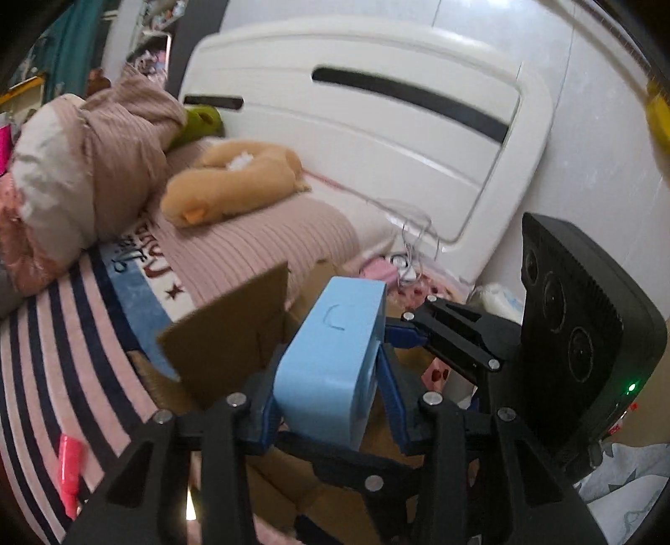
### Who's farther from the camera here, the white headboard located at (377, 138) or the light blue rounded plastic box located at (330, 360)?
The white headboard is more distant.

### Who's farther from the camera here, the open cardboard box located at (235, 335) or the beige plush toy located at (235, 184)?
The beige plush toy is more distant.

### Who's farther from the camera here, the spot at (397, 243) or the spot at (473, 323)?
The spot at (397, 243) is more distant.

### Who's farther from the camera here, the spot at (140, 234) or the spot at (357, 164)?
The spot at (357, 164) is more distant.

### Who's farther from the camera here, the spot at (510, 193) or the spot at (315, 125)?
The spot at (315, 125) is more distant.

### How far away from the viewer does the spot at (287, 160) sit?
Its depth is about 21.5 inches.

